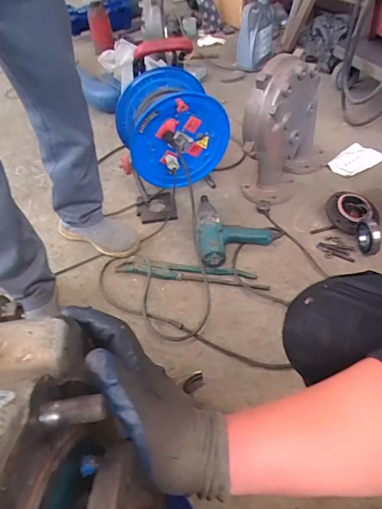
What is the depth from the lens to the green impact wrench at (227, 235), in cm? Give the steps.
Edge pixels: (196, 233), (281, 234)
True span across the line of sight ~ 24.2 cm
Apparent span = sqrt((281 - 196)**2 + (234 - 233)**2) = 85 px
Focal length ~ 390 px
Distance = focal length * true span / apparent span = 390 * 24.2 / 85 = 111.0 cm
